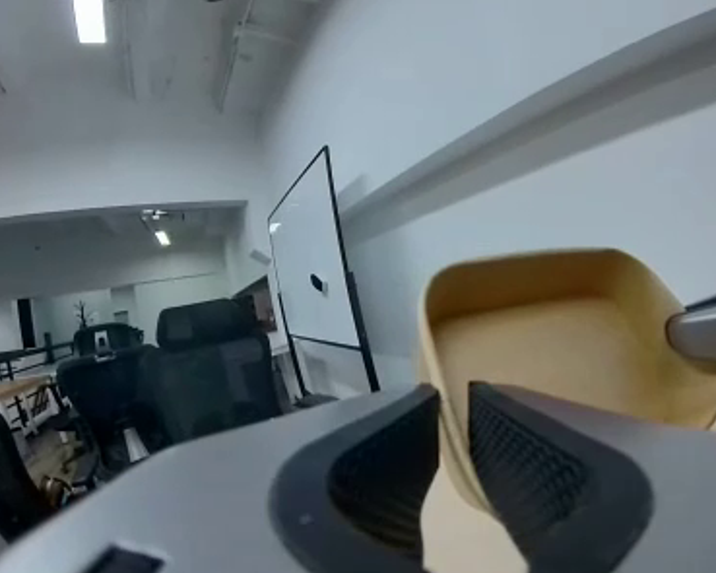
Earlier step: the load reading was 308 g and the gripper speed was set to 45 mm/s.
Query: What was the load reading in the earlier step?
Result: The load reading was 308 g.
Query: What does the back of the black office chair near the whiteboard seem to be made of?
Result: Black mesh fabric
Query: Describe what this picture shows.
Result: A black gripper holds the rim of a yellowish-tan tray-like object over a grey surface, in an office with black chairs and a whiteboard by a white wall.
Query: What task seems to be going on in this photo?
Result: A gripper seems to be grasping the edge of an object to pick it up or move it.
Query: How much depth separates the spot at <573, 333> from pixel <313, 12>?
Result: Roughly 1.51m farther from the camera.
